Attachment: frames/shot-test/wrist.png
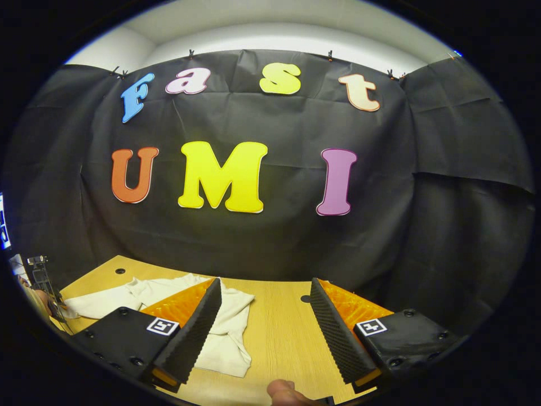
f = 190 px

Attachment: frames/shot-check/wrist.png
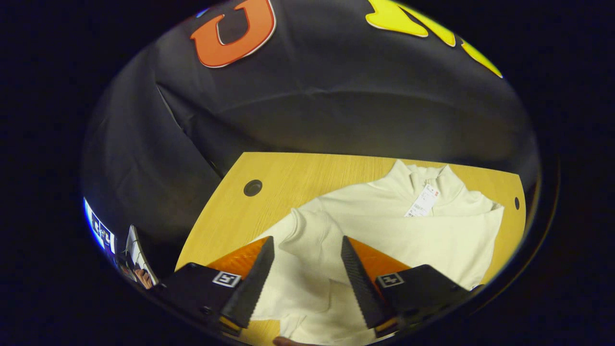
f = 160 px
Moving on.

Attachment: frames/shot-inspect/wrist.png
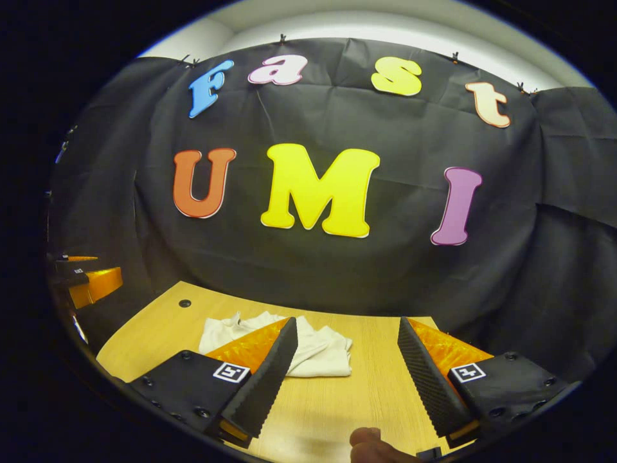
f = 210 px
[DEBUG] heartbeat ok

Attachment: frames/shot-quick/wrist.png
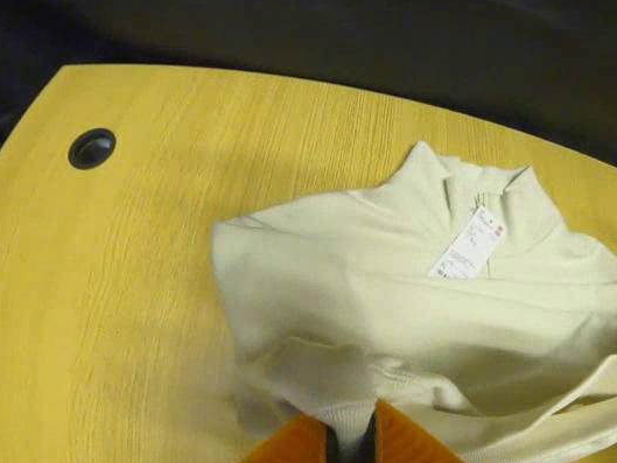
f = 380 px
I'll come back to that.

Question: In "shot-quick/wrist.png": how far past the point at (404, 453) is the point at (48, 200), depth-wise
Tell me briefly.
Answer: Around 0.242 meters, I think.

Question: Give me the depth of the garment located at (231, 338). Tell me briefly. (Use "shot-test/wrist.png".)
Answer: 0.357 meters or so.

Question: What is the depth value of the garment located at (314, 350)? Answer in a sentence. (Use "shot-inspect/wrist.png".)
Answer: It's about 0.528 meters away.

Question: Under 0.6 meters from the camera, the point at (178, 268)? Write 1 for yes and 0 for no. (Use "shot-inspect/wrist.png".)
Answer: 0

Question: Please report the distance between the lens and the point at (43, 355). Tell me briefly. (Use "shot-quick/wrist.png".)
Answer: Around 0.273 meters.

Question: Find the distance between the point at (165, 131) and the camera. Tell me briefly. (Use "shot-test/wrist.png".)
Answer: Roughly 0.666 meters from the viewpoint.

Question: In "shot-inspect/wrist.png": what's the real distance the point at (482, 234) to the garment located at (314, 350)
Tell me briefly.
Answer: About 0.711 meters.

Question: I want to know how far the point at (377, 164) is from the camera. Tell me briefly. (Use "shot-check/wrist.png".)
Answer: Maybe 0.343 meters.

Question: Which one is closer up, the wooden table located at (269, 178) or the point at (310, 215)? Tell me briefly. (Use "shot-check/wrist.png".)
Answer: Going with the point at (310, 215).

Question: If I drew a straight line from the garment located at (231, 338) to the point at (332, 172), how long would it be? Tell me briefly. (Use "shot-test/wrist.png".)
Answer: About 0.756 meters, straight-line.

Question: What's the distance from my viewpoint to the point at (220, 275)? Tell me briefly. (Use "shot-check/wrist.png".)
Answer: Approximately 0.066 meters.

